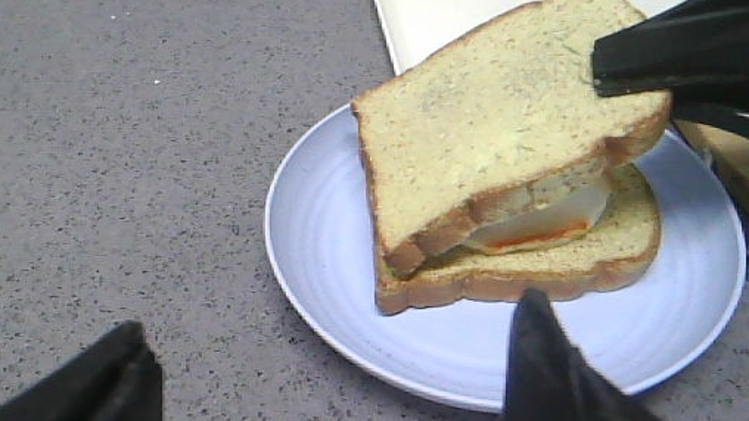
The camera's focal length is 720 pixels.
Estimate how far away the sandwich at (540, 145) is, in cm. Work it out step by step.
True size ≈ 13.1 cm
Endpoints: (365, 168), (662, 130)
Size in pixels = √((662 - 365)² + (168 - 130)²) = 299 px
Distance = focal length × true size / size in pixels = 720 × 13.1 / 299 = 31.5 cm
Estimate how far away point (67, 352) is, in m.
0.339
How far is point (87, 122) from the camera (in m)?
0.469
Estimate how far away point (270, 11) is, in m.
0.563
